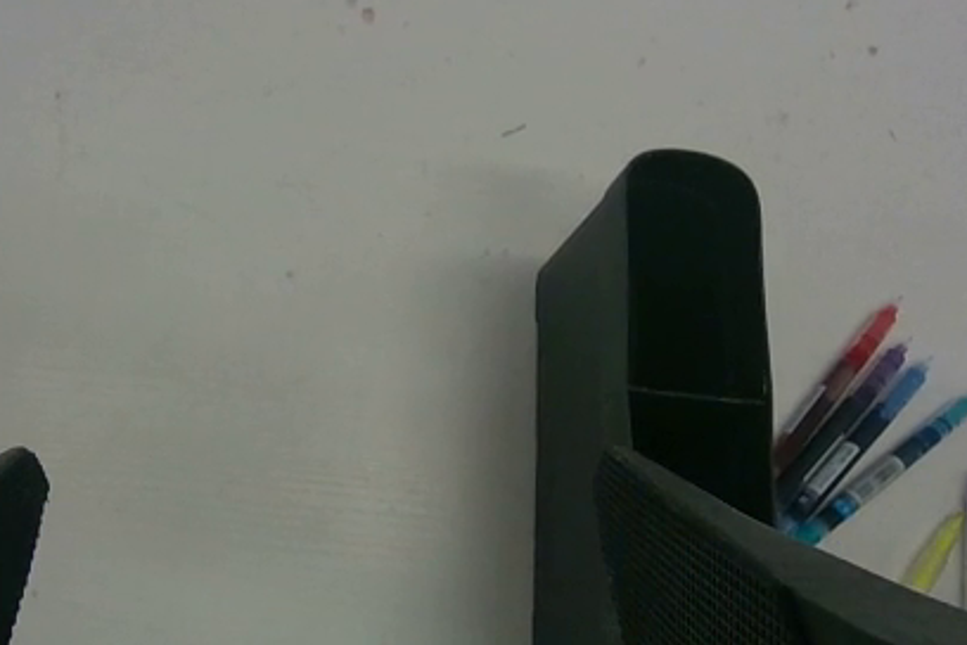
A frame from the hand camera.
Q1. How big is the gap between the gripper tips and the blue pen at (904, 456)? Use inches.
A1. 14.2 in

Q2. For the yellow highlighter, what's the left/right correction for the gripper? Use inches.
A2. Right by 10.3 in

